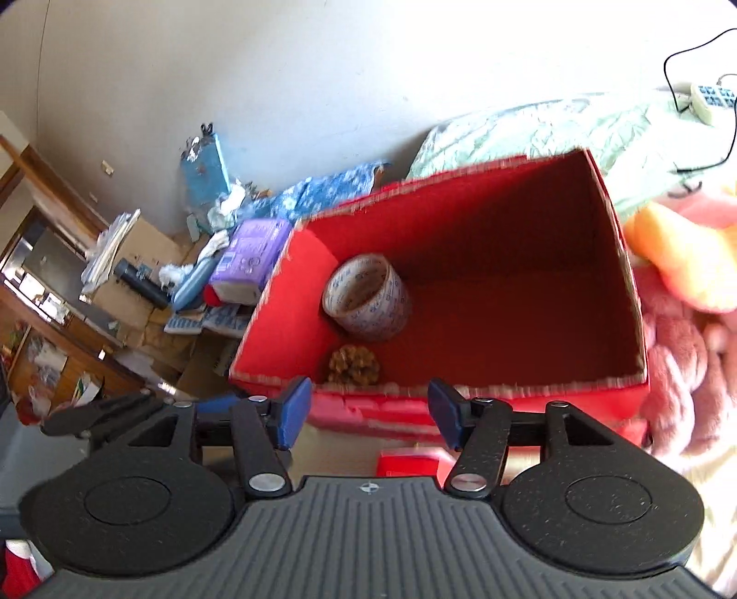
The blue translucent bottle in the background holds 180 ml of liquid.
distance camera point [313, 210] 0.680 m
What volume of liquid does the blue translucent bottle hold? 180 ml
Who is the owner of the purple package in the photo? The photo cannot tell.
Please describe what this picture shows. Black gripper jaws are positioned before an open red box holding a patterned cylindrical item and a small brown bumpy object, in a cluttered room with plush toys on the right.
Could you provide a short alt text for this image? Robot gripper facing an open container indoors
